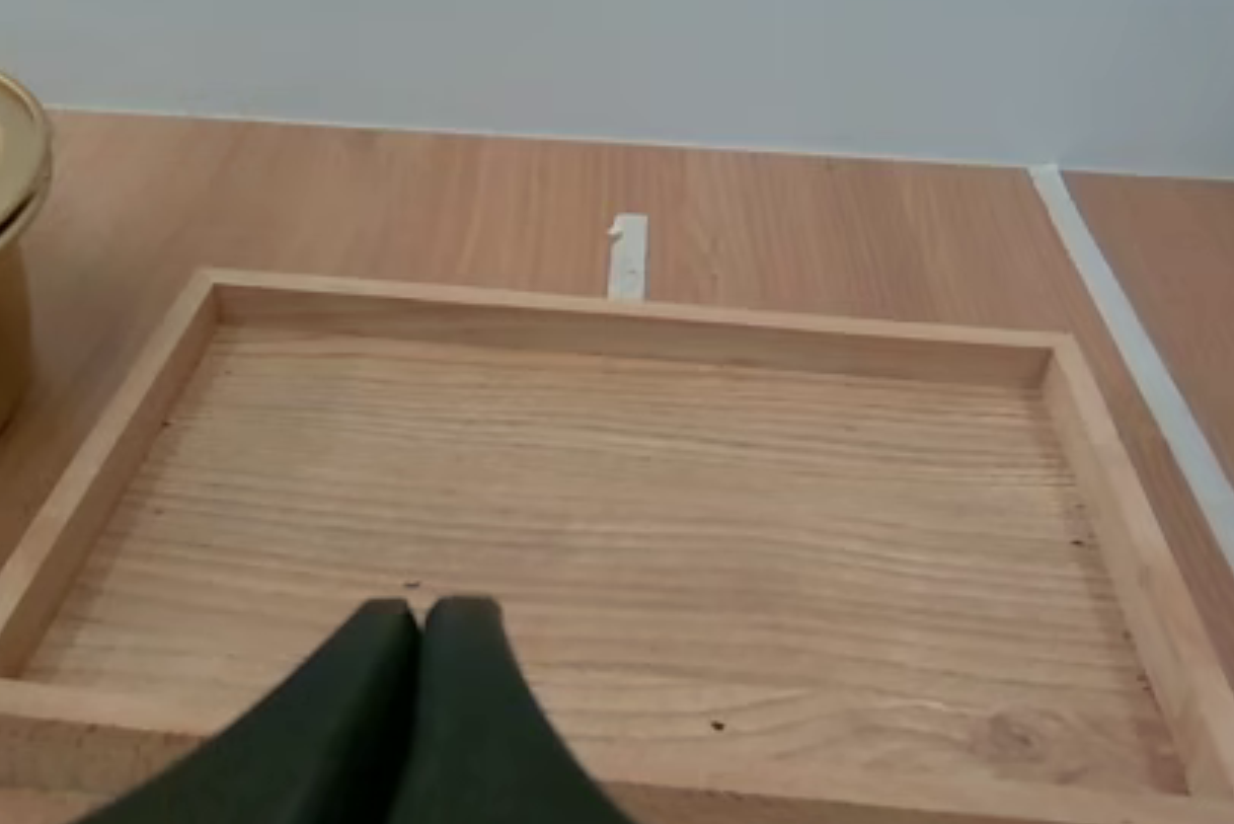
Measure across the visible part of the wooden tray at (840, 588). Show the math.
True span ≈ 25.9 cm
Edges: (37, 520), (1202, 630)
Span in pixels = √((1202 - 37)² + (630 - 520)²) = 1170 px
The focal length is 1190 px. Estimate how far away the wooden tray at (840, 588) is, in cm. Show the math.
Distance = focal length · true span / span in pixels = 1190 · 25.9 / 1170 = 26.3 cm
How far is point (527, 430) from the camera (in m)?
0.323
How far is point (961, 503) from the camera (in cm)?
30.4
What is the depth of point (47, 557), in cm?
26.1
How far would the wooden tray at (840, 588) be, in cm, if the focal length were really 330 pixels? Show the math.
Distance = focal length · true span / span in pixels = 330 · 25.9 / 1170 = 7.3 cm
